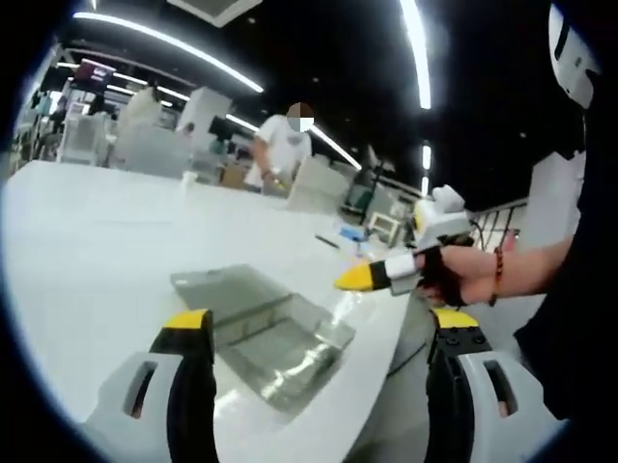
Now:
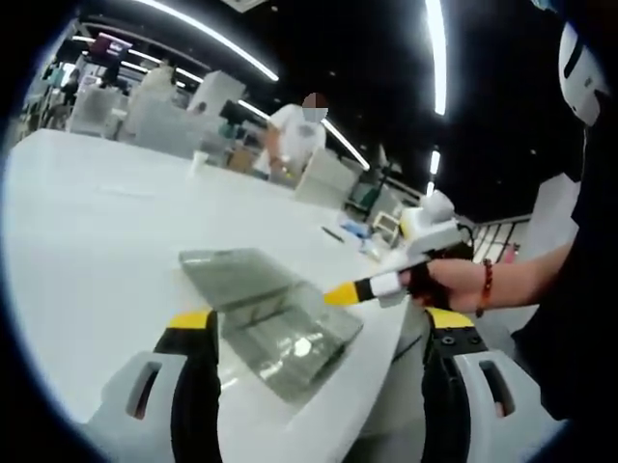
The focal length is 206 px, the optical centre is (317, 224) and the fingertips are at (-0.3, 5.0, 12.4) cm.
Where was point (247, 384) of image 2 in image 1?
[240, 394]
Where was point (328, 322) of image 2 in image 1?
[320, 332]
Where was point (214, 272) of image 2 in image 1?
[205, 291]
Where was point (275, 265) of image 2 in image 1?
[266, 280]
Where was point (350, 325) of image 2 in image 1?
[342, 334]
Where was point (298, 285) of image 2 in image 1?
[289, 298]
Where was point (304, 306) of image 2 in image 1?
[296, 317]
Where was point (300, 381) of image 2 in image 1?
[293, 390]
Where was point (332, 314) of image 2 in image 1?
[324, 324]
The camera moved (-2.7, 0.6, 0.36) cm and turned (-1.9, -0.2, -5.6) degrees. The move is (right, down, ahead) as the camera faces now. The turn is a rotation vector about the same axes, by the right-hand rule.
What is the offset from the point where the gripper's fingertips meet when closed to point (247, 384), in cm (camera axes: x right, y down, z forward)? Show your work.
Match in image 1: (240, 394)
Lens distortion: too large to triangulate
Depth by eye ≈ 14.8 cm
Right of the camera ≈ -6.9 cm
Down from the camera ≈ 15.9 cm
From the fingertips = (right, down, depth) − fingertips = (-6.9, 15.9, 14.8) − (-0.3, 5.0, 12.4) = (-6.6, 10.9, 2.4) cm
Between the fingers? no
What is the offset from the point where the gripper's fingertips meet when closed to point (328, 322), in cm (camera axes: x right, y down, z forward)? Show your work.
Match in image 1: (320, 332)
Lens distortion: too large to triangulate
Depth by eye ≈ 29.6 cm
Right of the camera ≈ 1.7 cm
Down from the camera ≈ 15.4 cm
From the fingertips = (right, down, depth) − fingertips = (1.7, 15.4, 29.6) − (-0.3, 5.0, 12.4) = (2.0, 10.4, 17.2) cm
Between the fingers? no
